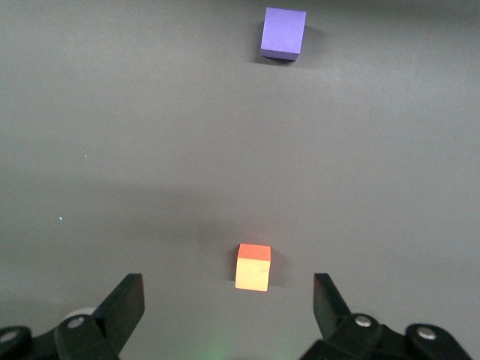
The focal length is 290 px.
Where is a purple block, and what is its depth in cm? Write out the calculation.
Pixel: (283, 25)
Edge pixels: (263, 31), (302, 36)
Apparent size = √((302 - 263)² + (36 - 31)²) = 39 px
Actual size ≈ 5.9 cm
Distance = focal length × actual size / apparent size = 290 × 5.9 / 39 = 43.9 cm
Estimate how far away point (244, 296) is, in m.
0.603
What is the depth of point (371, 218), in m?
0.547
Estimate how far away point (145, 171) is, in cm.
56.3
